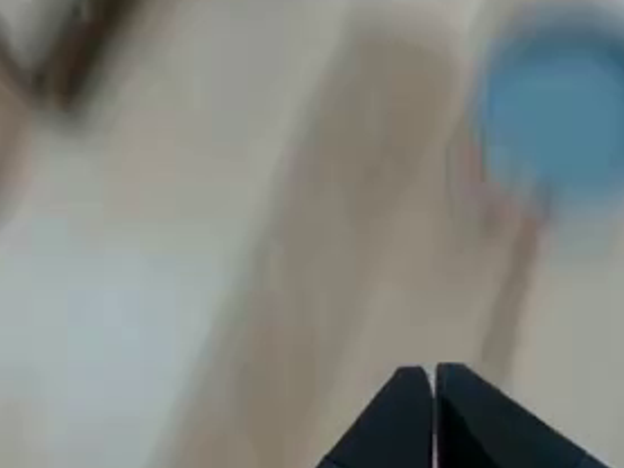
1. Work out how far the surface at <611, 106> is from the camera's viewpoint. In millimetres, please.
about 245mm
2. Which of the two, the surface at <93, 273> or the surface at <604, 201>, is further from the camera?
the surface at <93, 273>
3. Guess how far the surface at <586, 284> is from the lens. In millimetres, please.
about 282mm
4. Can you tell me whether the surface at <480, 390> or the surface at <109, 223> is closer to the camera?
the surface at <480, 390>
